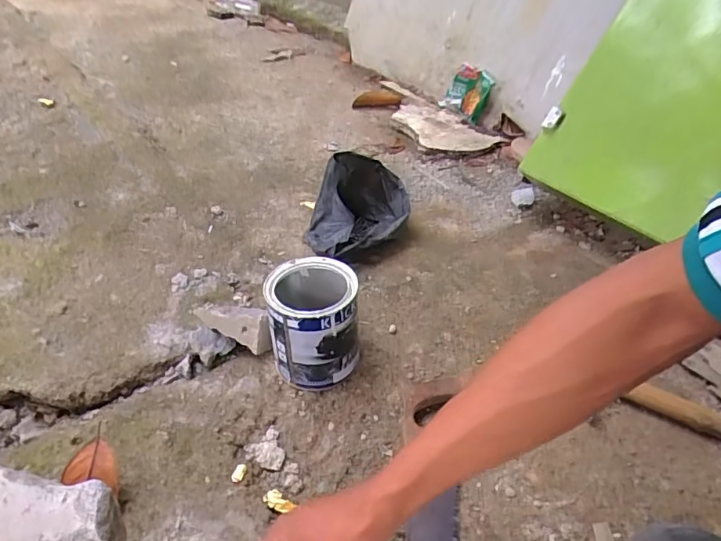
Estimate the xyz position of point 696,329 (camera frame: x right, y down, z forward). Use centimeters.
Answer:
(20.6, 3.6, 31.0)

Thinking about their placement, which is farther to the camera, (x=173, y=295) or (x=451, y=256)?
(x=451, y=256)

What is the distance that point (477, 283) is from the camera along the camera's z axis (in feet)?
2.628

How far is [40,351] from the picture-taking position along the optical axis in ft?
2.221

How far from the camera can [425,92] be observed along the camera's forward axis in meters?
1.394

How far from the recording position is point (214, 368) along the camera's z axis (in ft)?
2.172

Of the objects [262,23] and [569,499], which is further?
[262,23]

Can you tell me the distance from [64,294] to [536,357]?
27.70 inches

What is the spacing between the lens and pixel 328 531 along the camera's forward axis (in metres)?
0.381

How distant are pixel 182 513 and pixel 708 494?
555 mm

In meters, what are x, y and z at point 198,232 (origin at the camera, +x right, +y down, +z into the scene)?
(-0.283, -0.067, 0.887)

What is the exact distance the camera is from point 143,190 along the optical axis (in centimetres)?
97.4

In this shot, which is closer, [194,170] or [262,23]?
[194,170]

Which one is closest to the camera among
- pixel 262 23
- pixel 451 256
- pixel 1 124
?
pixel 451 256

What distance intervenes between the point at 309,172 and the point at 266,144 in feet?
0.503

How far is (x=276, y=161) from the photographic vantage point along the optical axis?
108.4cm

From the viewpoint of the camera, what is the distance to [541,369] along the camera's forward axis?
33.7cm

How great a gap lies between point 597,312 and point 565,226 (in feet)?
2.177

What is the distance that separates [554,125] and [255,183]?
1.885 ft

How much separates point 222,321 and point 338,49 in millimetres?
1223

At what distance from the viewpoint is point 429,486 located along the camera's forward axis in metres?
0.371

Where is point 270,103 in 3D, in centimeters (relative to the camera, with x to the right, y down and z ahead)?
(-22.9, -42.6, 129.0)

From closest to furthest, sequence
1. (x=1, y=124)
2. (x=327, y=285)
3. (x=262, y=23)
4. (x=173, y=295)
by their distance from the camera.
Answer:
(x=327, y=285)
(x=173, y=295)
(x=1, y=124)
(x=262, y=23)
